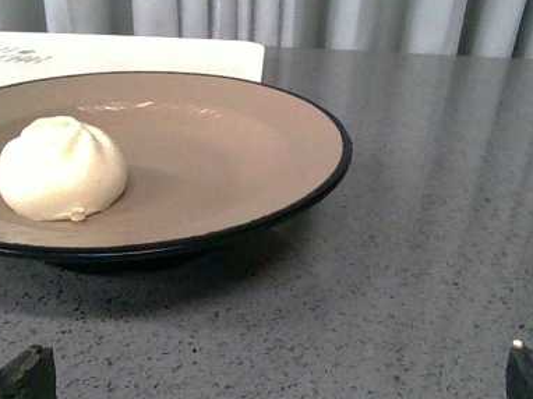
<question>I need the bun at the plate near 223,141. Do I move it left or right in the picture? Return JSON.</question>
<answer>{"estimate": "right"}</answer>
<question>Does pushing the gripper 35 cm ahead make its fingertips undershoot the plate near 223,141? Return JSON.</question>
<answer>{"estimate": false}</answer>
